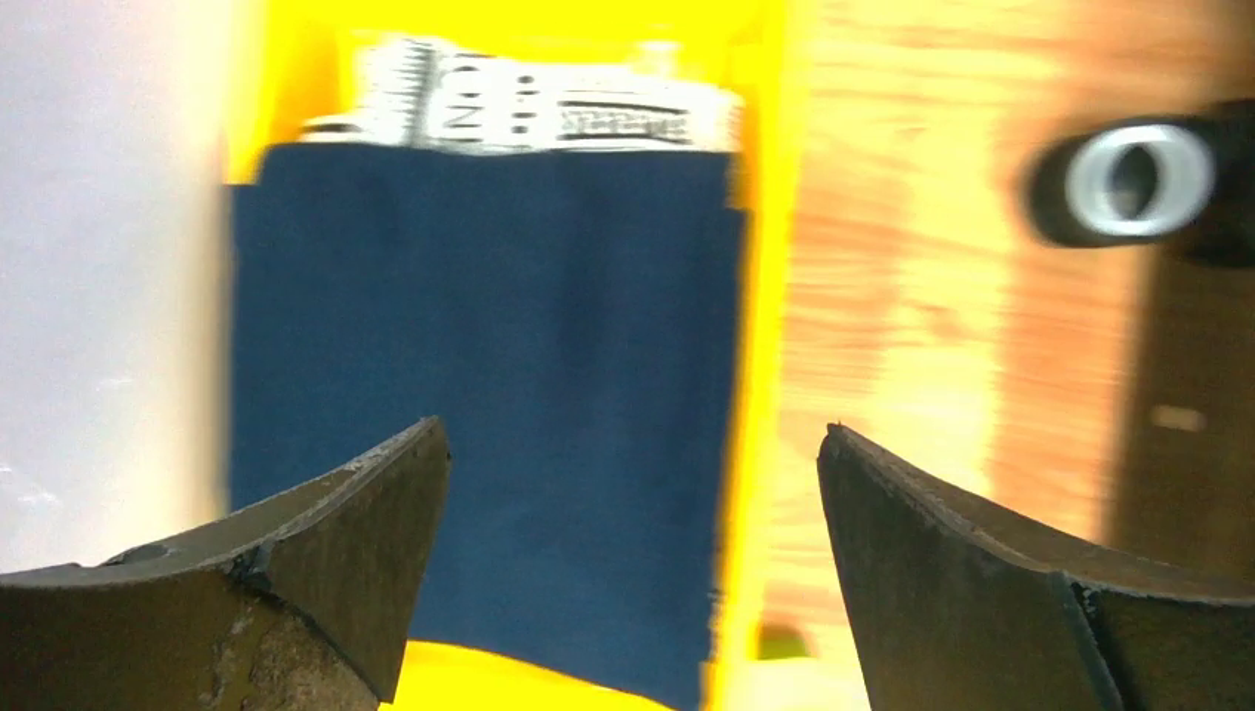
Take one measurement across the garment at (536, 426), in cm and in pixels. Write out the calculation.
Physical span ≈ 21.8 cm
Endpoints: (233, 419), (726, 431)
Span in the image = √((726 − 233)² + (431 − 419)²) = 493 px
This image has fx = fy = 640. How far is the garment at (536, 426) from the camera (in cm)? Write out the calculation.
Distance from the camera = focal length × physical span ÷ span in the image = 640 × 21.8 ÷ 493 = 28.3 cm
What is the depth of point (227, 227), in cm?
28.4
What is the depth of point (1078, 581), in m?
0.064
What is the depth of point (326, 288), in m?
0.282
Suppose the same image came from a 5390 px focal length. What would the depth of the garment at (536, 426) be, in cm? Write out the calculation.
Distance from the camera = focal length × physical span ÷ span in the image = 5390 × 21.8 ÷ 493 = 238.3 cm
